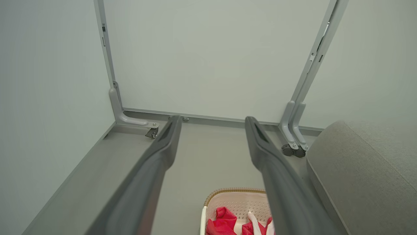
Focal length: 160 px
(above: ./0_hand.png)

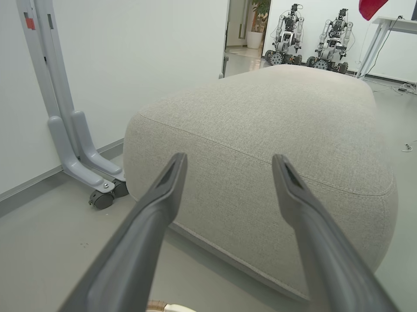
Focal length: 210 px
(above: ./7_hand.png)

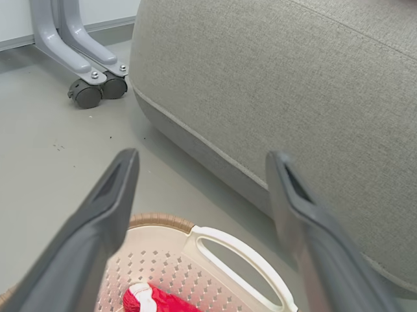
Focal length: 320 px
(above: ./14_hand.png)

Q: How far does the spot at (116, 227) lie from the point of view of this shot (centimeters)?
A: Close to 8.6 cm.
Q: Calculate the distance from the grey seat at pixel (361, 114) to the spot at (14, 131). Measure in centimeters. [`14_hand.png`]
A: Best guess: 54.1 cm.
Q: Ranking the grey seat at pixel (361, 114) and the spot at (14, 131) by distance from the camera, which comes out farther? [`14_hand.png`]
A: The spot at (14, 131) is further.
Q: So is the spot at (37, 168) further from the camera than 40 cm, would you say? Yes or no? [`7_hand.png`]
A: yes
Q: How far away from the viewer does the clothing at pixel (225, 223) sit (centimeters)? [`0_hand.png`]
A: Around 50.2 cm.
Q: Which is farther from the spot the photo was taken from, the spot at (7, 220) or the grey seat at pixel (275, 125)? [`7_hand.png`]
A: Probably the spot at (7, 220).
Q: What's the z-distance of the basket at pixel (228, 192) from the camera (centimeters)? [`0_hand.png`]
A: 47.9 cm, roughly.
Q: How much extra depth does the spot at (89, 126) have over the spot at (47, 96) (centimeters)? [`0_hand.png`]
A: 19.3 cm farther.
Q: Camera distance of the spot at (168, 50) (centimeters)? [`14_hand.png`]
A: The spot at (168, 50) sits about 43.3 cm away.
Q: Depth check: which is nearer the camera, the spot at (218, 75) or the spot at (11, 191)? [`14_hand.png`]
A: Pretty sure it's the spot at (218, 75).
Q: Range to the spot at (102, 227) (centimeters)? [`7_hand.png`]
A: 59.7 cm or so.
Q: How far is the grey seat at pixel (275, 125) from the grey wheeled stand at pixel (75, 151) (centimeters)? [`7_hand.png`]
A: 63.9 cm or so.
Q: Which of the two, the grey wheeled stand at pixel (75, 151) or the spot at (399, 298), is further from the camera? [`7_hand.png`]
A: the grey wheeled stand at pixel (75, 151)
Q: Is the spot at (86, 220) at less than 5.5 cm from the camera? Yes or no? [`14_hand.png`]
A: no
